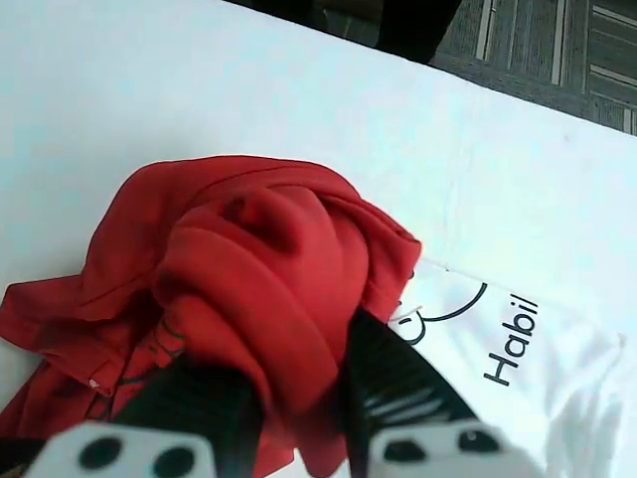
Give me the depth of the surface at [524, 366]. In inches, please. A rough figure will do. Tell me briefly.
Answer: Maybe 11 inches.
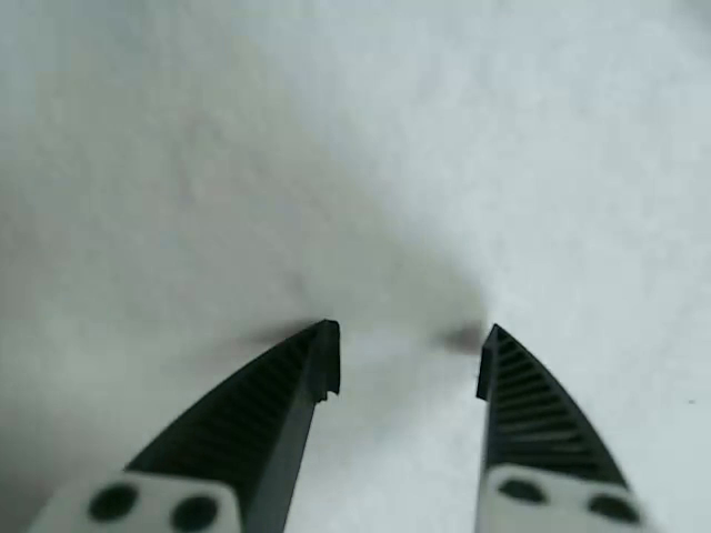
Give me the depth of the surface at [289, 310]. In inches, please. A rough figure will do. Tell me briefly.
Answer: Maybe 5 inches.
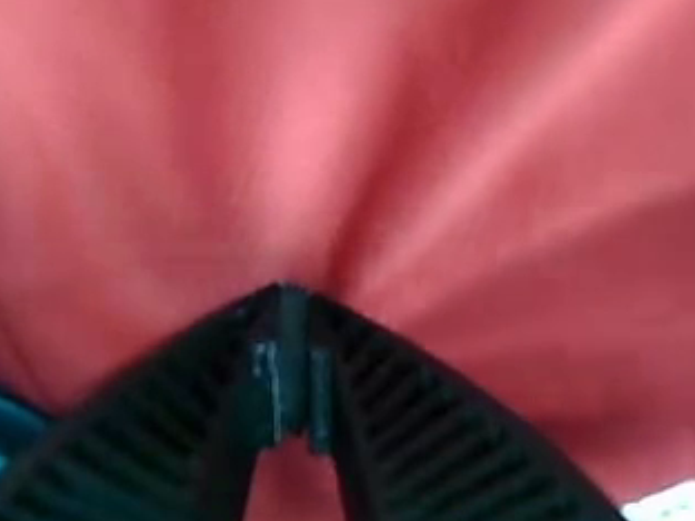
Give me the depth of the surface at [604, 67]. In inches, please. A rough figure will do. Tell me briefly.
Answer: Maybe 5 inches.
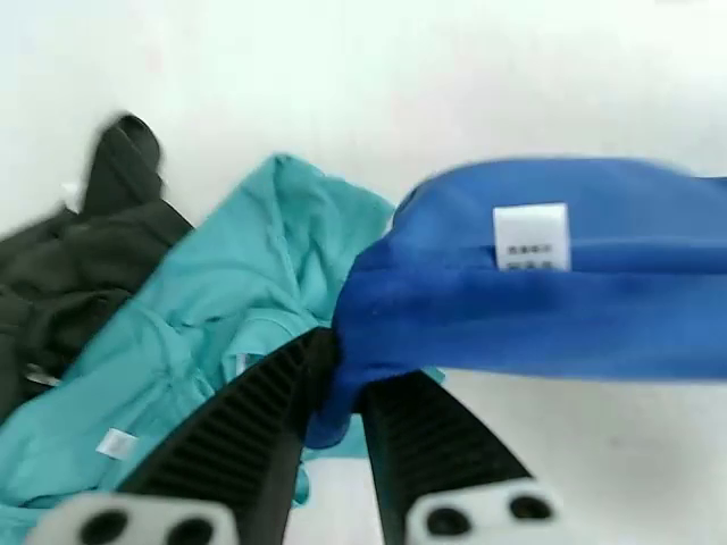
Give me the depth of the surface at [690, 103]. In inches, please. A rough figure will do. Tell me briefly.
Answer: Maybe 10 inches.
